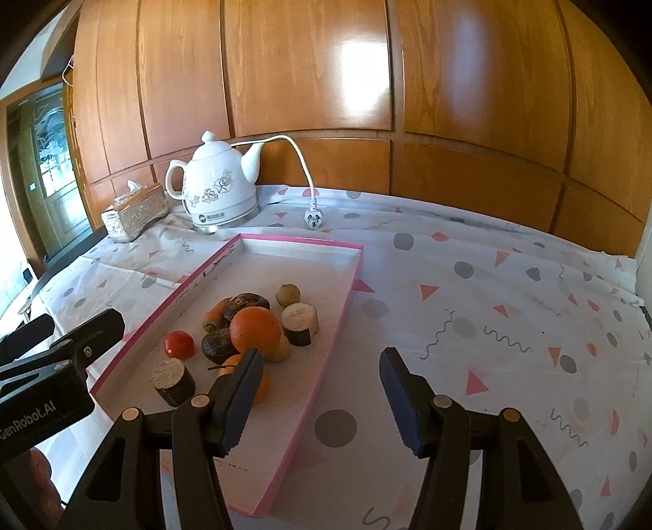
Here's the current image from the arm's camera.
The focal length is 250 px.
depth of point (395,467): 13.3cm.
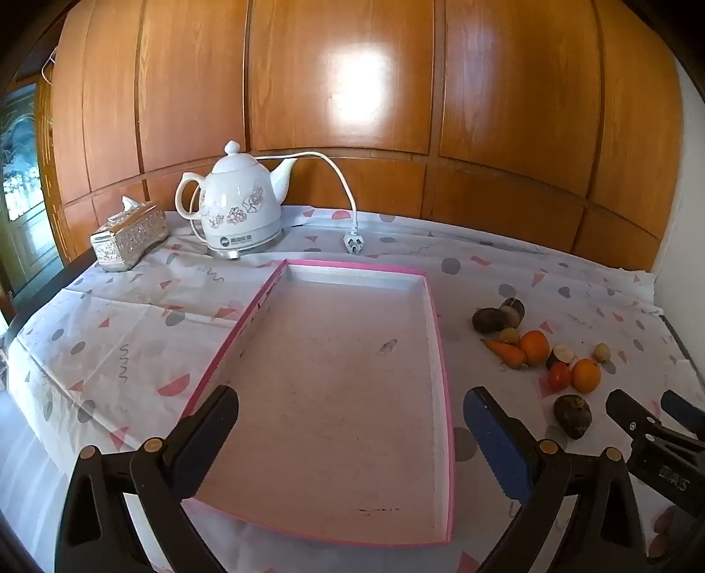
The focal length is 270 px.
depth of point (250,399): 20.5cm.
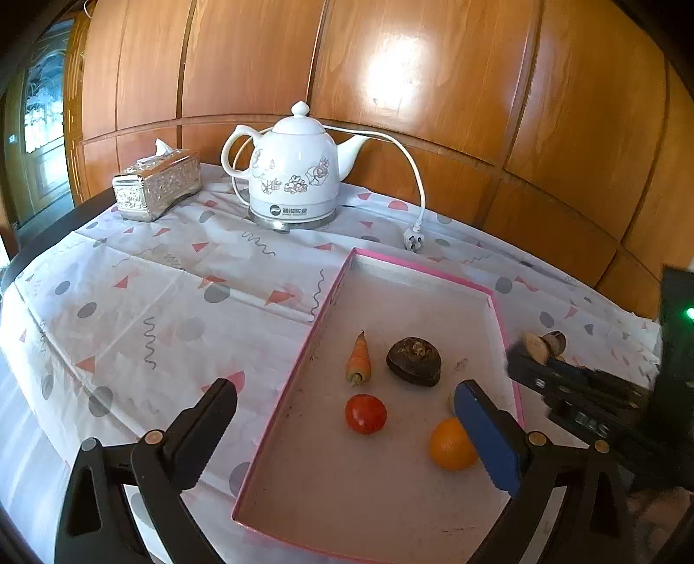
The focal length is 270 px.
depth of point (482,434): 7.9cm.
